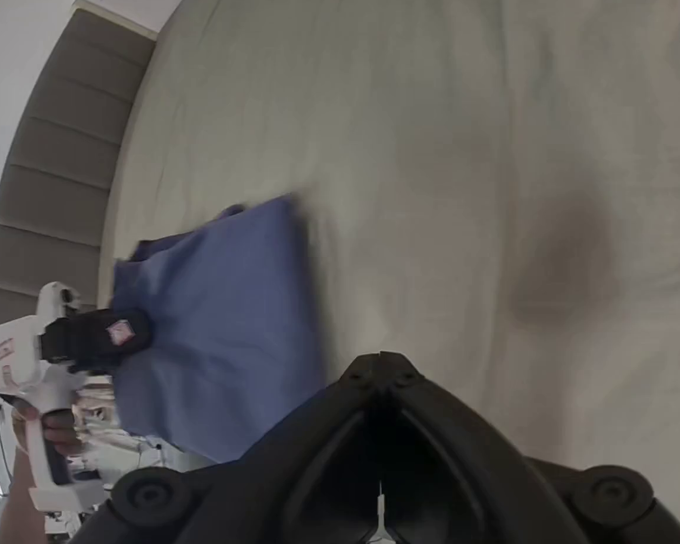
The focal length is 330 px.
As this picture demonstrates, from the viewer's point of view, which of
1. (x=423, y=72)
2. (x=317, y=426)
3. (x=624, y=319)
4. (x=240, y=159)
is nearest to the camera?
(x=317, y=426)

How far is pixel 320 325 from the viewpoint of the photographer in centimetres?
20.3

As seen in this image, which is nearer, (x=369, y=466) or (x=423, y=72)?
(x=369, y=466)

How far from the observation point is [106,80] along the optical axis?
793mm

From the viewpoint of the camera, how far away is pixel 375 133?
18.5cm

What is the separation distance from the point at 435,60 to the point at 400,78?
25mm

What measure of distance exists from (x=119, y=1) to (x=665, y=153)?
4.783 feet

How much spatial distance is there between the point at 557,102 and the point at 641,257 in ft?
0.26

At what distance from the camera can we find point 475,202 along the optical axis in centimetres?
14.4

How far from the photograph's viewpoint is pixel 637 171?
0.09m

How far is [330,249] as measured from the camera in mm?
202

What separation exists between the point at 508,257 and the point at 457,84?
97 mm

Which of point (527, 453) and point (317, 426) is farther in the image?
point (527, 453)

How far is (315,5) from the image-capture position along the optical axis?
244 mm

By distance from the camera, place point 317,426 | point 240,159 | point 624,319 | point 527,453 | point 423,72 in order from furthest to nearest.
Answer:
point 240,159 → point 423,72 → point 527,453 → point 624,319 → point 317,426

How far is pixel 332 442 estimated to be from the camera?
2.86 inches

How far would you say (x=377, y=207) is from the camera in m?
0.18

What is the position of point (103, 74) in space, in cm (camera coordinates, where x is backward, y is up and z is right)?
(-78.6, 59.1, -79.7)

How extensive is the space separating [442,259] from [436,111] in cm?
8.0

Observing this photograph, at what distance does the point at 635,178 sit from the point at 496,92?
3.15 inches

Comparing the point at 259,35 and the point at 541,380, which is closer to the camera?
the point at 541,380

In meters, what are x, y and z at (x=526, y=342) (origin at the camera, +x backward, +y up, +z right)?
(-0.126, -0.032, 0.077)

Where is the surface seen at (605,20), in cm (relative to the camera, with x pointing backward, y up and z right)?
(-9.4, 11.9, 12.9)
